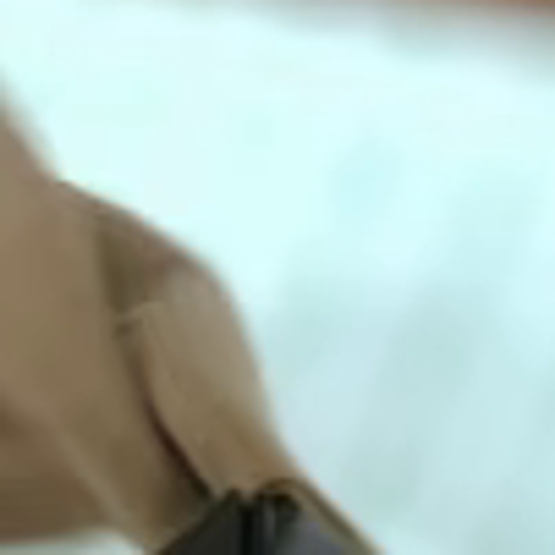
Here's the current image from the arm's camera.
Prompt: Does the spot at pixel column 365, row 348 lie beyond 93 centimeters of the camera? Write 1 for yes and 0 for no.
Response: 0

Prompt: Does the spot at pixel column 502, row 52 lie beyond 30 centimeters of the camera? Write 1 for yes and 0 for no.
Response: 1

Prompt: Does the spot at pixel column 530, row 8 lie beyond 28 centimeters of the camera? Write 1 for yes and 0 for no.
Response: 1

Prompt: Does the spot at pixel column 30, row 74 lie beyond 40 centimeters of the camera? Write 1 for yes and 0 for no.
Response: 1

Prompt: Does the spot at pixel column 387, row 85 lie beyond 200 centimeters of the camera? Write 1 for yes and 0 for no.
Response: 0

Prompt: Does the spot at pixel column 261, row 8 lie beyond 60 centimeters of the camera? Write 1 for yes and 0 for no.
Response: 1

